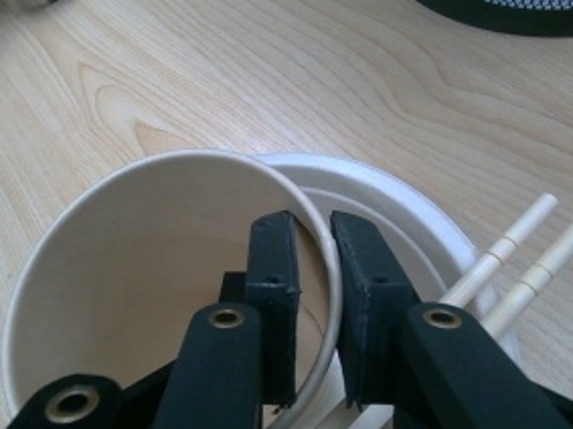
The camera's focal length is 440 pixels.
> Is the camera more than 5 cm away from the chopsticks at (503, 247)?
yes
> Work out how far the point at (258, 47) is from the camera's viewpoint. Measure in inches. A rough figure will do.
Roughly 10 in from the viewpoint.
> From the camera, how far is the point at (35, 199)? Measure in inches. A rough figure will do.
It's roughly 9 in from the lens.
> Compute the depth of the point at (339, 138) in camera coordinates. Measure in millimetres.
It's about 206 mm away.
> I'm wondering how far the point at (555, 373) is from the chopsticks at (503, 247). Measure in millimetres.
My estimate is 61 mm.
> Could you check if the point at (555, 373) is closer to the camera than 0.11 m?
no
